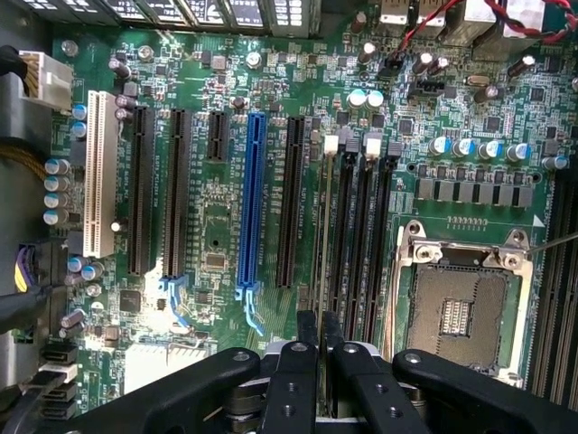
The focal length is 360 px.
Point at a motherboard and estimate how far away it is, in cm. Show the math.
Position in the image: (256, 180)
Edge pixels: (45, 219), (553, 190)
Apparent size = √((553 − 45)² + (219 − 190)²) = 509 px
Real size ≈ 26.9 cm
Depth = focal length × real size ÷ apparent size = 360 × 26.9 ÷ 509 = 19.0 cm
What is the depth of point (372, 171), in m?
0.182
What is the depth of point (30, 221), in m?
0.188
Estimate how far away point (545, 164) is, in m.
0.184
